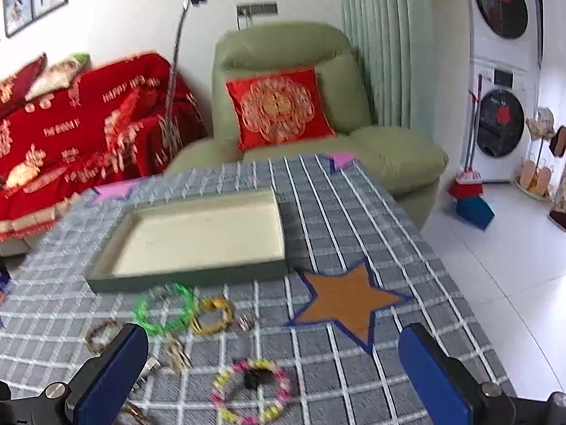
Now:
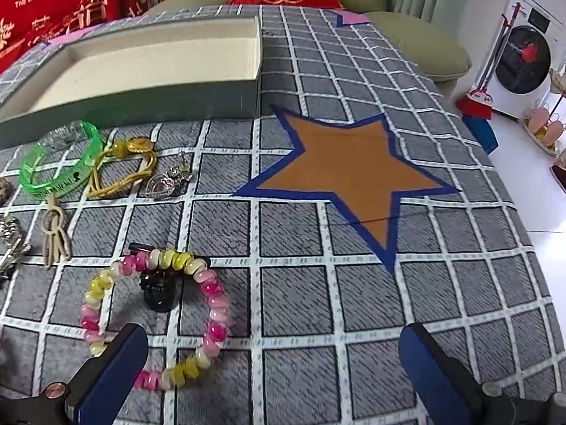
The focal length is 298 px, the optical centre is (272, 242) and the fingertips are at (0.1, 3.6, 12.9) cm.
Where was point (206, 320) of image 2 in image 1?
[278, 390]
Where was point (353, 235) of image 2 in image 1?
[348, 340]
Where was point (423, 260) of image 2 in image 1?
[389, 347]
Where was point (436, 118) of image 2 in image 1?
[404, 248]
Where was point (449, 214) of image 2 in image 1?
[408, 315]
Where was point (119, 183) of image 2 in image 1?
[213, 326]
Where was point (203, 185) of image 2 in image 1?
[264, 324]
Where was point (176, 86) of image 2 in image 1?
[235, 266]
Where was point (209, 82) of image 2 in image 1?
[255, 262]
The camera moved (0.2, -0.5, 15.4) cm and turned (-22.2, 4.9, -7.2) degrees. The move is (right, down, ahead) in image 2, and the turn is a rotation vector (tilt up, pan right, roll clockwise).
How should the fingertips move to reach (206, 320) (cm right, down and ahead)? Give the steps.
Match in image 1: (278, 390)
Lens distortion: too large to triangulate
Depth ≈ 13.4 cm
Right of the camera ≈ -3.1 cm
Down from the camera ≈ 3.7 cm
Offset = (right, down, depth) - fingertips = (-3.1, 3.7, 13.4) - (0.1, 3.6, 12.9) = (-3.2, 0.1, 0.5) cm
Between the fingers? maybe
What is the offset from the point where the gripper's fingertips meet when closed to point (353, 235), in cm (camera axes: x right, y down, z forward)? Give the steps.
Match in image 1: (348, 340)
Lens distortion: too large to triangulate
Depth ≈ 16.6 cm
Right of the camera = (x - centre x) × depth / focal length = (353 - 272) × 16.6 / 298 = 4.5 cm
Down from the camera = (y - centre y) × depth / focal length = (235 - 242) × 16.6 / 298 = -0.4 cm
Offset = (right, down, depth) - fingertips = (4.5, -0.4, 16.6) - (0.1, 3.6, 12.9) = (4.4, -4.0, 3.7) cm
Between the fingers? no
